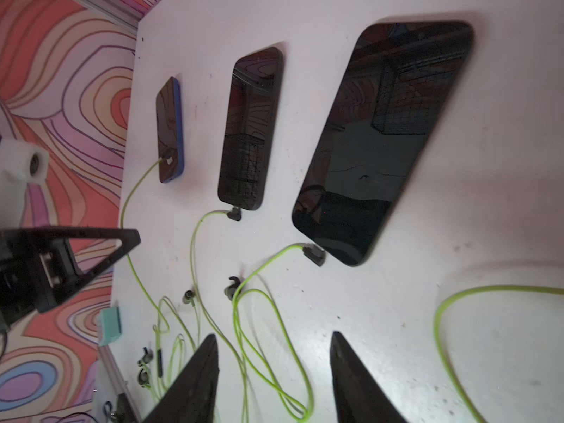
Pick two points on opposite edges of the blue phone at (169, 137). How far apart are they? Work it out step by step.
Real span ~ 15.6 cm
Opposite edges: (167, 81), (172, 179)
Apparent span = sqrt((172 - 167)**2 + (179 - 81)**2) = 98 px
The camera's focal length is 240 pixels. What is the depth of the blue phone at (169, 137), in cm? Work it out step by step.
Distance from the camera = focal length * real span / apparent span = 240 * 15.6 / 98 = 38.2 cm
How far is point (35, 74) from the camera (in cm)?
46.9
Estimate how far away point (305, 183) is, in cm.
20.0
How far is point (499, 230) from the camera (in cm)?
12.3
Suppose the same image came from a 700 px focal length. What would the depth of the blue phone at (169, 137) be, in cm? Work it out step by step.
Distance from the camera = focal length * real span / apparent span = 700 * 15.6 / 98 = 111.4 cm
